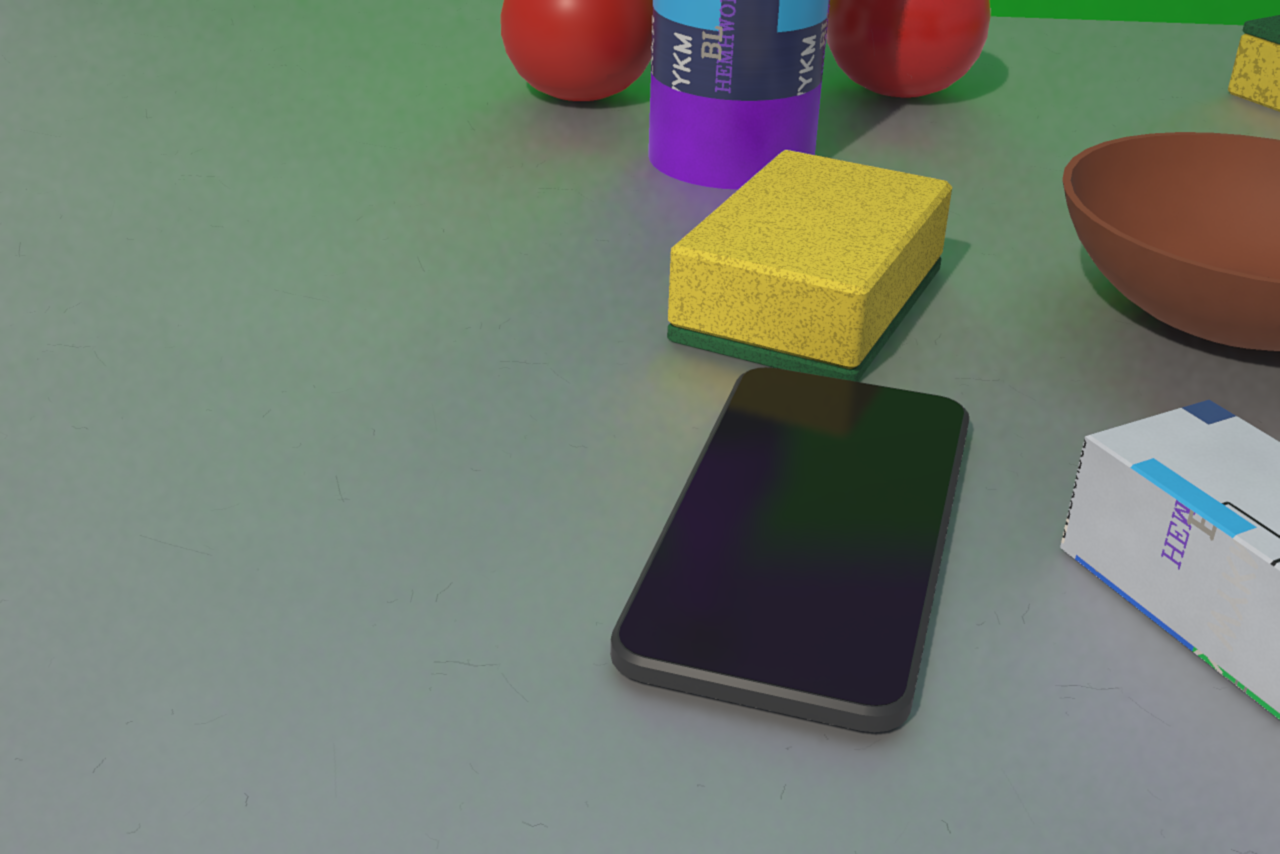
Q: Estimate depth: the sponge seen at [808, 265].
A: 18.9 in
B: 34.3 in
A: A: 18.9 in
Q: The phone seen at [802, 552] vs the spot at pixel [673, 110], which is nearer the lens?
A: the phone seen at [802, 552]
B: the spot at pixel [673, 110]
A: A: the phone seen at [802, 552]
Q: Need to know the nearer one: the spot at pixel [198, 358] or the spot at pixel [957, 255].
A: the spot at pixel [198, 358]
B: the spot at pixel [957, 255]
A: A: the spot at pixel [198, 358]
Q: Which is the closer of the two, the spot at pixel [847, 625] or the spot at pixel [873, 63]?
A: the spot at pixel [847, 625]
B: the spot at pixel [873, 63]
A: A: the spot at pixel [847, 625]
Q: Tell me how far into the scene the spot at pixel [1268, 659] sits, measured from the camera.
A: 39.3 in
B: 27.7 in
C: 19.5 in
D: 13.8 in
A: D: 13.8 in
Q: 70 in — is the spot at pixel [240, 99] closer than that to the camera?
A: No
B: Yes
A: B: Yes
